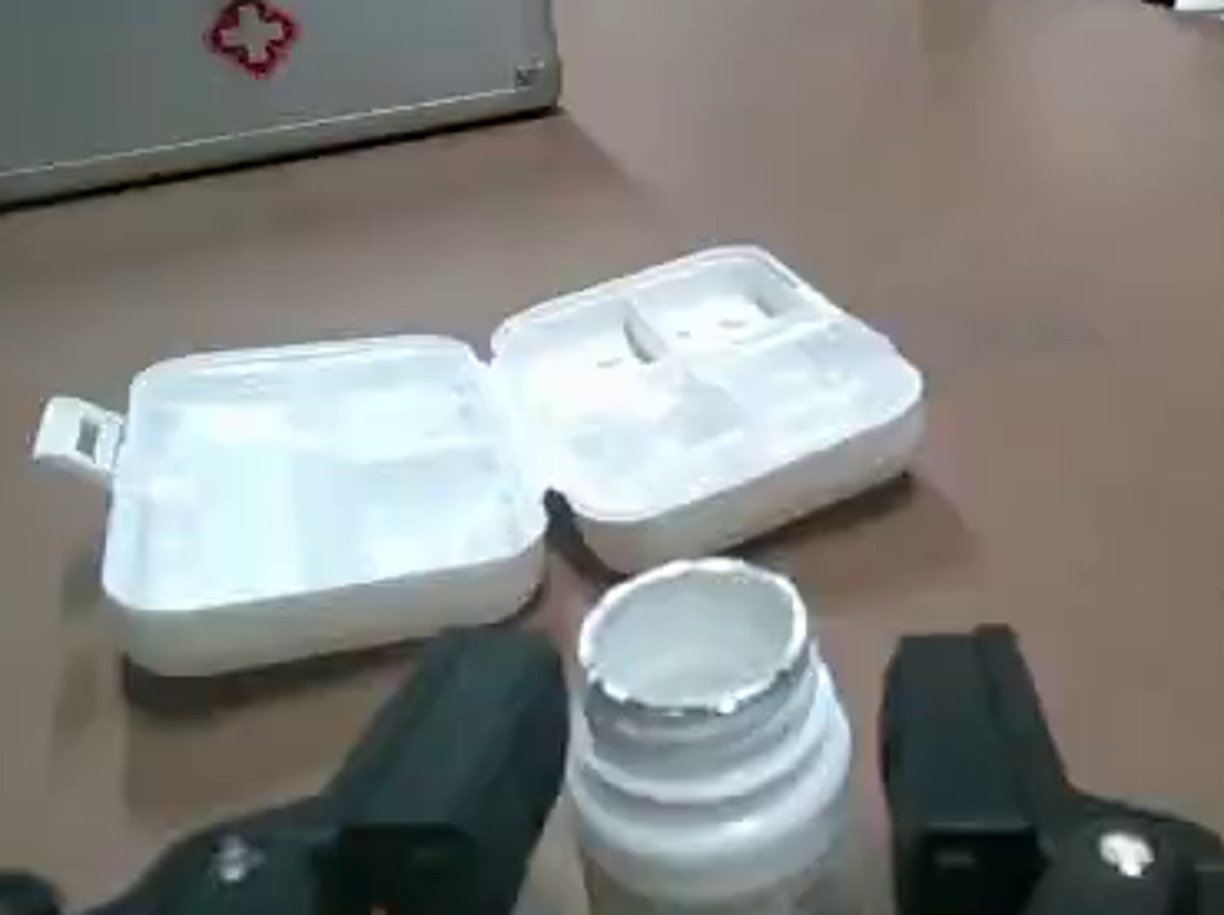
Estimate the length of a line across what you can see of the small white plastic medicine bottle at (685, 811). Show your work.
True size ≈ 3.0 cm
Edges: (579, 817), (851, 804)
Size in pixels = √((851 - 579)² + (817 - 804)²) = 272 px
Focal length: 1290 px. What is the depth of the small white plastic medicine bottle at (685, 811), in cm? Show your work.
Depth = focal length × true size / size in pixels = 1290 × 3.0 / 272 = 14.2 cm
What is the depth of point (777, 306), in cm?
31.7
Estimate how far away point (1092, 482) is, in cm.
26.7
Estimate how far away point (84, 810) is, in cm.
19.8
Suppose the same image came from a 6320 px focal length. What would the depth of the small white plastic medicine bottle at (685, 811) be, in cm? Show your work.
Depth = focal length × true size / size in pixels = 6320 × 3.0 / 272 = 69.7 cm
